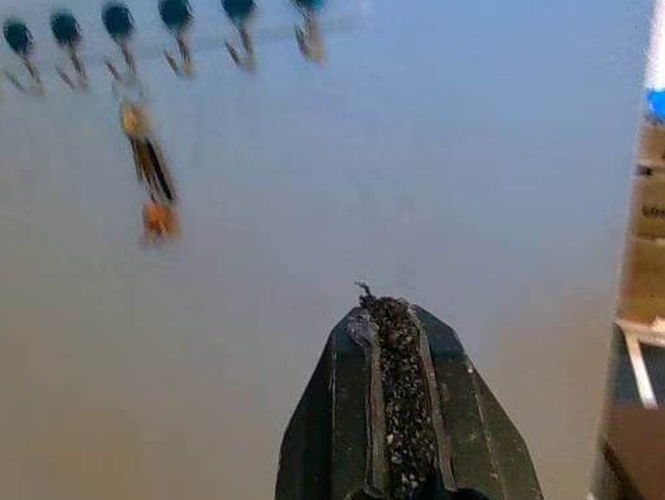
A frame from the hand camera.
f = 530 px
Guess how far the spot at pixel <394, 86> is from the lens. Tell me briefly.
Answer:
10.6 in or so.
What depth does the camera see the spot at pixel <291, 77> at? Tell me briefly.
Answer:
Maybe 11.1 in.
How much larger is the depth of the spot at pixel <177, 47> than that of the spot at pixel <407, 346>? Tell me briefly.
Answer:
About 8.2 in.
